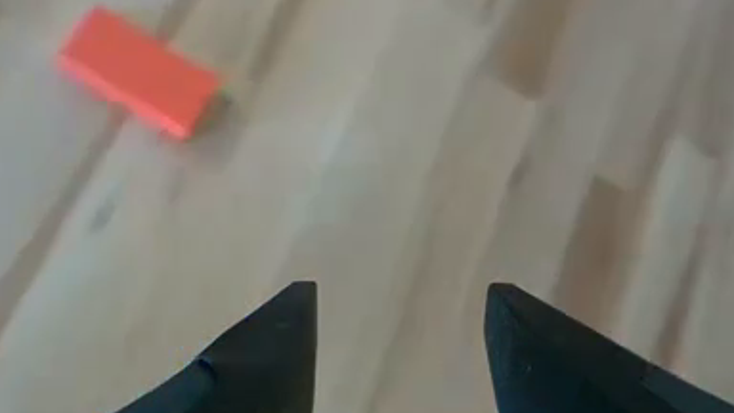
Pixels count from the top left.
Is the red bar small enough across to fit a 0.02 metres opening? no
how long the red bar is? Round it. That's around 0.06 metres.
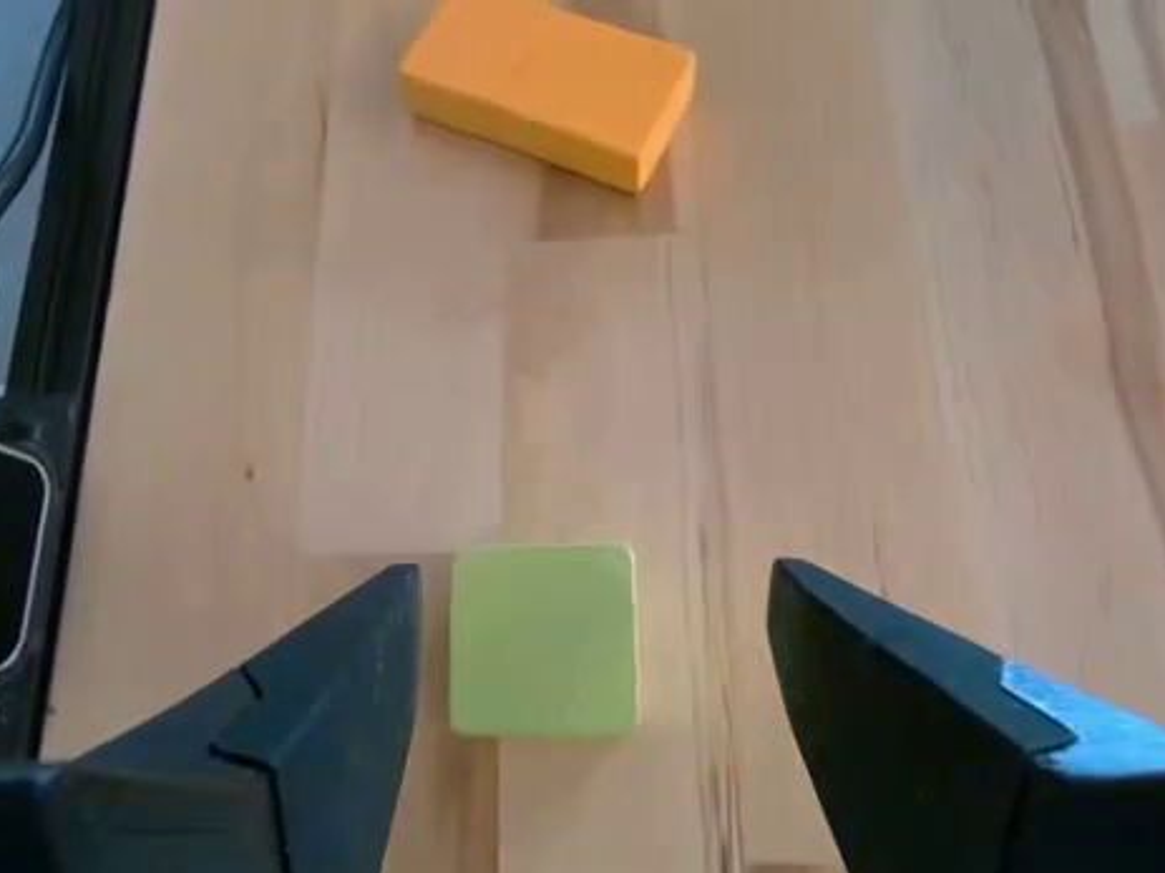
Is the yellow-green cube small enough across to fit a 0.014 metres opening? no
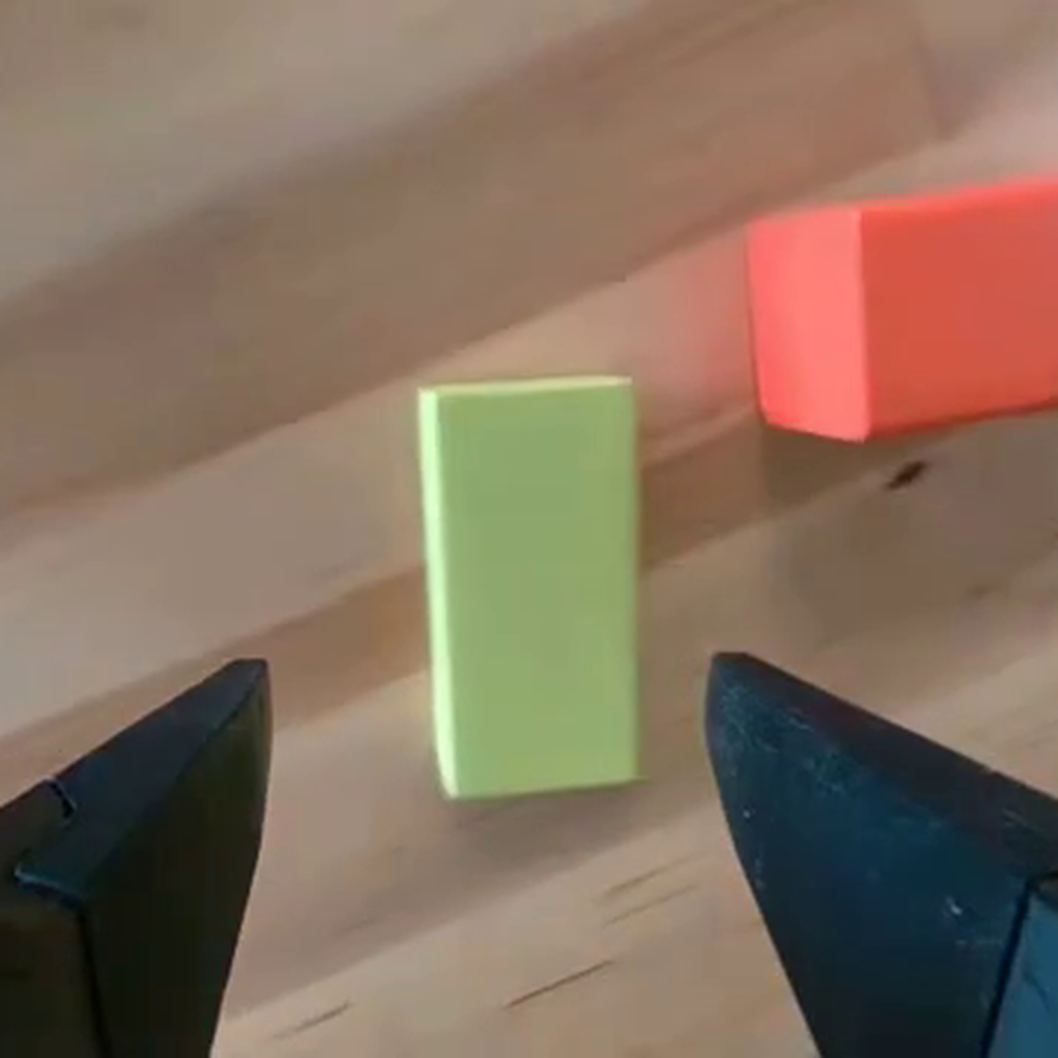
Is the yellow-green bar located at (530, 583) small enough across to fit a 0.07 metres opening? yes
